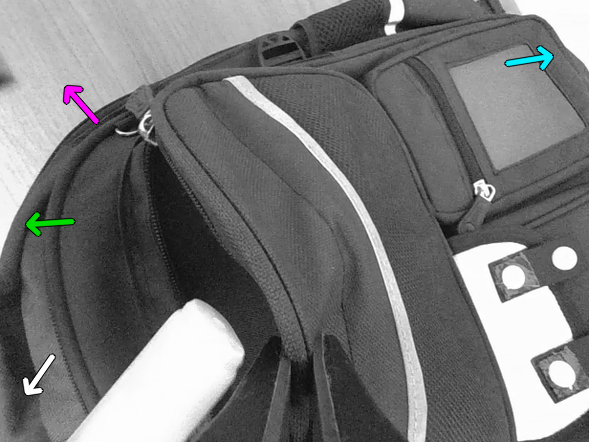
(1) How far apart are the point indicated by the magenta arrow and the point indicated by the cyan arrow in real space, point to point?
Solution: 35.9 cm.
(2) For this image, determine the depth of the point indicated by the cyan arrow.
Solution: 27.4 cm.
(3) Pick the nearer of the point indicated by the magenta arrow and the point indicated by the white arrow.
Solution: The point indicated by the white arrow.
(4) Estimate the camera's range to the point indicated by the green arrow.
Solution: 18.4 cm.
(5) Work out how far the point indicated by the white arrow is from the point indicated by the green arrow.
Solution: 8.1 cm.
